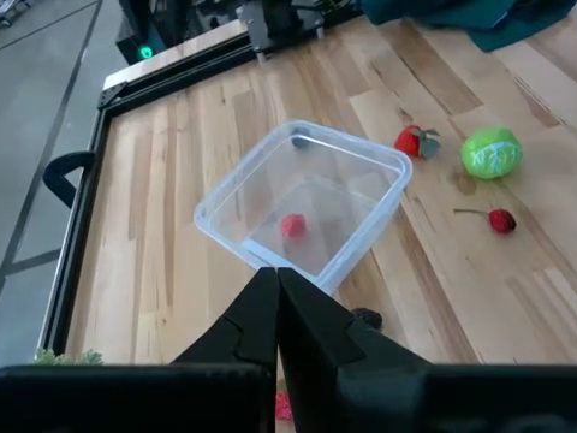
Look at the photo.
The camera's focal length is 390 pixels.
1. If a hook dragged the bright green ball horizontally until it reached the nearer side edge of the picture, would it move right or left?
right
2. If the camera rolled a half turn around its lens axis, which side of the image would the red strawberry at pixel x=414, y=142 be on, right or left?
left
